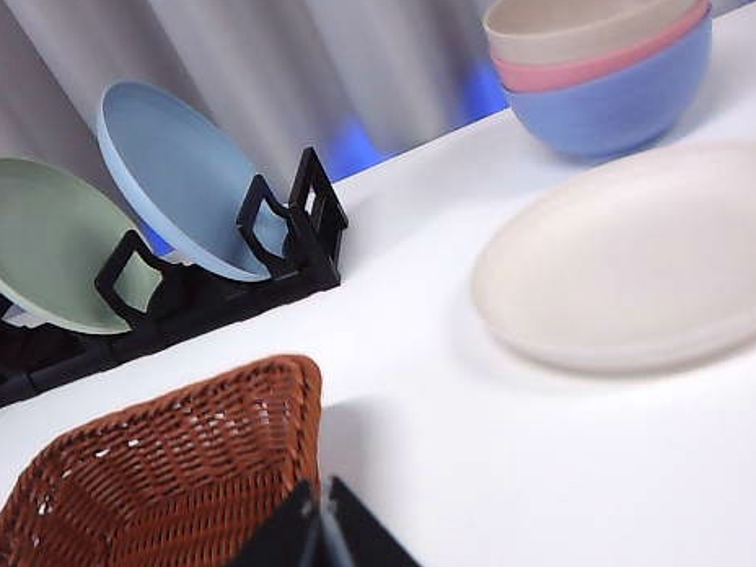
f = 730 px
(1) If the basket at (153, 507) were pushed a little toward the left edge of the frame, would it get farther from the centre?
Solution: yes
(2) To slide the basket at (153, 507) to the nearest side edge of the photo, which way should it move, right or left?
Solution: left
(3) Measuring sideways from the white plate at (667, 253), which edge of the frame, right or left, could a ruler reach in the shortest distance?
Solution: right
